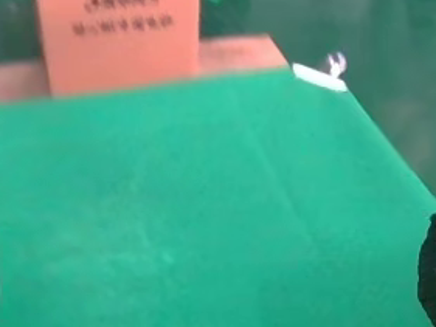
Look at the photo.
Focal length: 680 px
> How long would a straight line from pixel (x=275, y=75) to pixel (x=295, y=11) be? Give it in m. No need to be exact.
~1.8m
> For the log: distance between pixel (x=236, y=22) and pixel (x=346, y=137)? Give it in m. No need to be exact.
~1.8m
> Pick the farther one: pixel (x=275, y=75) or pixel (x=239, y=42).
pixel (x=239, y=42)
